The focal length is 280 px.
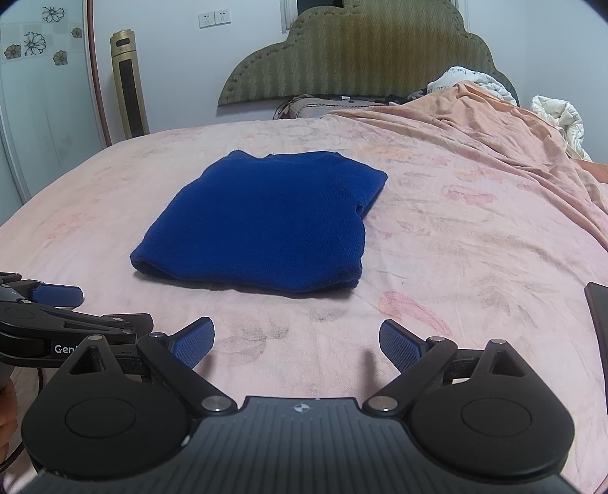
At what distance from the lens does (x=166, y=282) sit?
22.6 centimetres

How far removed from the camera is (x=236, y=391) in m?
0.15

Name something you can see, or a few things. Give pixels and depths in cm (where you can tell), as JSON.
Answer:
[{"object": "tall gold tower fan", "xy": [128, 84], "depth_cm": 99.6}, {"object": "rumpled peach blanket", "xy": [494, 125], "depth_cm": 54.0}, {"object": "padded olive headboard", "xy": [380, 57], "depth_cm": 126.4}, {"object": "blue knitted garment", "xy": [262, 224], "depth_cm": 24.2}, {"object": "bed", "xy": [475, 247], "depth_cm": 24.3}, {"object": "white quilt", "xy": [562, 114]}]

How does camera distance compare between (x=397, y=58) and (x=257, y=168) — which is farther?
(x=397, y=58)

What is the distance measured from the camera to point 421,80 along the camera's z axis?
135.7 centimetres

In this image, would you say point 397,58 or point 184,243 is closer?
point 184,243

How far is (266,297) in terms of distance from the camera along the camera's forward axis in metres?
0.21

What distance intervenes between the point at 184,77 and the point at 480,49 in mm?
1853

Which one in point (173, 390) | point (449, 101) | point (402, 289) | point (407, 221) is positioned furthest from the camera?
point (449, 101)

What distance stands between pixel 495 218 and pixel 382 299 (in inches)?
8.13

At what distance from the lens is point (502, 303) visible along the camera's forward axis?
0.603 feet

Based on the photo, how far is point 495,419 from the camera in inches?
1.71

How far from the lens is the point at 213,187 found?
0.29 m

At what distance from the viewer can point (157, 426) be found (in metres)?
0.04

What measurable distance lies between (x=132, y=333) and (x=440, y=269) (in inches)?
9.29

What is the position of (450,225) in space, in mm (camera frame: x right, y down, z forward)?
(162, -31, 277)

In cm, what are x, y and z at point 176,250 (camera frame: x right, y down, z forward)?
(-10.4, -0.2, 22.3)

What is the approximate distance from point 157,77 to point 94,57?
1.521 ft
